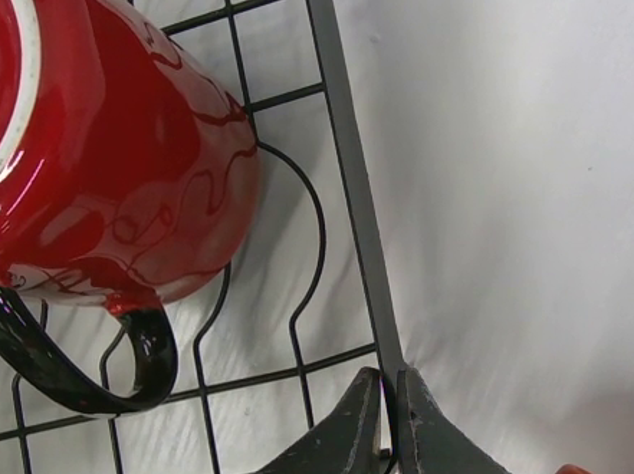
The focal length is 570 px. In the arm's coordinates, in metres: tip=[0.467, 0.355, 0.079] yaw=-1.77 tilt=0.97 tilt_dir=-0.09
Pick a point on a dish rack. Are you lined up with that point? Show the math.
Dish rack: at (236, 10)
Spot straight below the gripper: (415, 373)
Error right in the picture ≈ -0.070 m
Error up in the picture ≈ 0.139 m
Picture right, in the arm's axes = (cos(yaw), sin(yaw)) = (cos(-1.77), sin(-1.77)) = (-0.198, -0.980)
Picture up, in the arm's axes = (-sin(yaw), cos(yaw)) = (0.980, -0.198)
Move = error right × picture right + error up × picture up = -0.070 × (-0.198, -0.980) + 0.139 × (0.980, -0.198) = (0.150, 0.041) m
Target = tip + move = (0.467, 0.355) + (0.150, 0.041) = (0.617, 0.396) m
Distance to move = √(0.150² + 0.041²) = 0.156 m
Lined up (within 0.02 m)? 0.156 ≥ 0.02, so no
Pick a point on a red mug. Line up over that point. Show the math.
Red mug: at (102, 163)
Spot straight below the gripper: (415, 373)
Error right in the picture ≈ -0.055 m
Error up in the picture ≈ 0.047 m
Picture right, in the arm's axes = (cos(yaw), sin(yaw)) = (cos(-1.77), sin(-1.77)) = (-0.198, -0.980)
Picture up, in the arm's axes = (-sin(yaw), cos(yaw)) = (0.980, -0.198)
Move = error right × picture right + error up × picture up = -0.055 × (-0.198, -0.980) + 0.047 × (0.980, -0.198) = (0.057, 0.045) m
Target = tip + move = (0.467, 0.355) + (0.057, 0.045) = (0.524, 0.400) m
Distance to move = √(0.057² + 0.045²) = 0.073 m
Lined up to begin with (within 0.02 m)? 0.073 ≥ 0.02, so no
